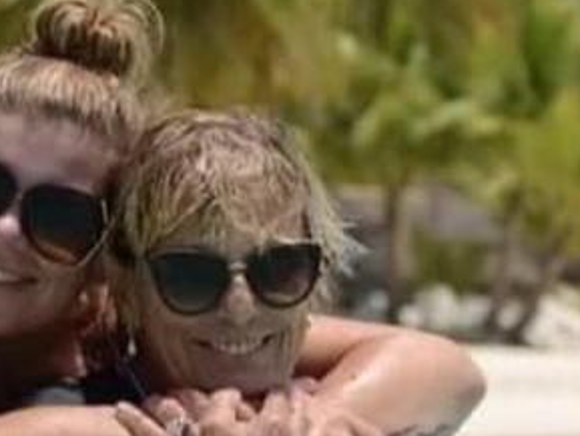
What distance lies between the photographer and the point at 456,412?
504 cm

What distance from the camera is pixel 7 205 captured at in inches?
180

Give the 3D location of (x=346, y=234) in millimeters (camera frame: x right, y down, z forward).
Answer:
(107, 31, 4946)

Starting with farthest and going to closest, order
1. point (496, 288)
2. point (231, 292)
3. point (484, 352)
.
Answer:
point (496, 288), point (484, 352), point (231, 292)

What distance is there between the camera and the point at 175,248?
457cm

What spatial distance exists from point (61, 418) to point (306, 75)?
18328mm

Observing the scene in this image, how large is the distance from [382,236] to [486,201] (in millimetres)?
1963

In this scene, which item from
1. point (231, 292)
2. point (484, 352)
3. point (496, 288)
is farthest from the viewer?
point (496, 288)

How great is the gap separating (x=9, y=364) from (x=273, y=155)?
2.01ft

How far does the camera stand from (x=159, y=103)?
484cm

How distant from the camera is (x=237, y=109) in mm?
4915

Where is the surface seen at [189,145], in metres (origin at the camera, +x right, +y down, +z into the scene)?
(-0.18, -0.13, 4.61)

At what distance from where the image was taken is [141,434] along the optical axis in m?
4.36

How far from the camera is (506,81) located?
29.8 metres

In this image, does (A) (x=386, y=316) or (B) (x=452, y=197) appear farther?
(B) (x=452, y=197)

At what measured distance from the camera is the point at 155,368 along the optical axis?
184 inches

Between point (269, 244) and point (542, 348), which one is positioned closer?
point (269, 244)

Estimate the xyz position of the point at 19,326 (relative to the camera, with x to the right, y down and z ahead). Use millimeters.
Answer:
(-487, 195, 4659)

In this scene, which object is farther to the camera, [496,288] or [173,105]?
[496,288]

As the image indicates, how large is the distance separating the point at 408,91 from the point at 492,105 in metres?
0.97

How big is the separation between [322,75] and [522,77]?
7.11 m

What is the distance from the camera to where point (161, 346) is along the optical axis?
4636 mm

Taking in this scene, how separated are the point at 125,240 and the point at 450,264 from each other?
91.6 ft
